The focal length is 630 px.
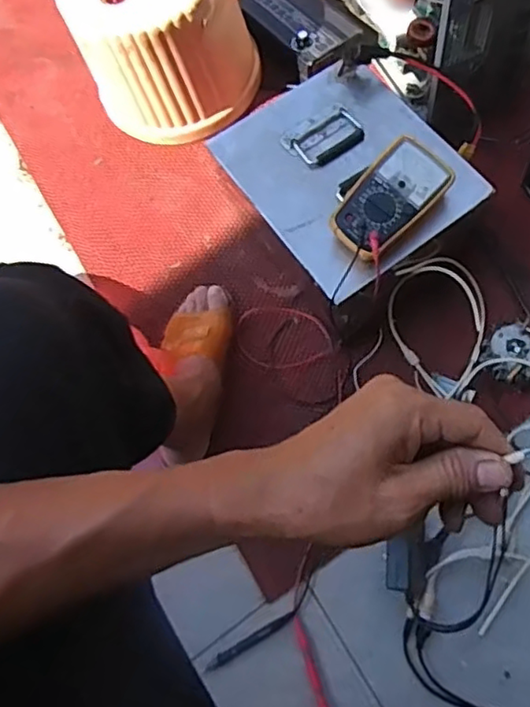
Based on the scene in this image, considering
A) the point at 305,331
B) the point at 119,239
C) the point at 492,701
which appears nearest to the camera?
the point at 492,701

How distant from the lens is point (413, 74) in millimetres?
1002

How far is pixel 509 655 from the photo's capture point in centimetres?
78.9

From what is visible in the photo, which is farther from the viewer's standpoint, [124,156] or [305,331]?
[124,156]

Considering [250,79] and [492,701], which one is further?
[250,79]

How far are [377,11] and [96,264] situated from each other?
24.24 inches

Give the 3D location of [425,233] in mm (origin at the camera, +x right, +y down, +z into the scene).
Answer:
(203, -152, 761)

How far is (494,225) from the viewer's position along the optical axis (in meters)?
0.923

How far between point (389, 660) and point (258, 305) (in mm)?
480

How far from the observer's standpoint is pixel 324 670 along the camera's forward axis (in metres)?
0.805

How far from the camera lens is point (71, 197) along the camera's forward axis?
106.4cm

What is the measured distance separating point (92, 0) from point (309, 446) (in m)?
0.809

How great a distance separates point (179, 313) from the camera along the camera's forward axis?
3.045ft

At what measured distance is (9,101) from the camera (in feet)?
3.681

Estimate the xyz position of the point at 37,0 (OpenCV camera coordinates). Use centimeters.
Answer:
(-44.0, -68.0, 115.1)

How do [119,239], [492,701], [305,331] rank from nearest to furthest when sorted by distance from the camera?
[492,701], [305,331], [119,239]

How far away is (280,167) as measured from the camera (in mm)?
829

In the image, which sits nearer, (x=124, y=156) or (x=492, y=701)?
(x=492, y=701)

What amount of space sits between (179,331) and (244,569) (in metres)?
0.321

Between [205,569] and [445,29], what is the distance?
0.771 meters

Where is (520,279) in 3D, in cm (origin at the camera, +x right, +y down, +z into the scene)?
(38.1, -11.1, 89.5)

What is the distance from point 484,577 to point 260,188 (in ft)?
1.837

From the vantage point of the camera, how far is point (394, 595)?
0.816 metres
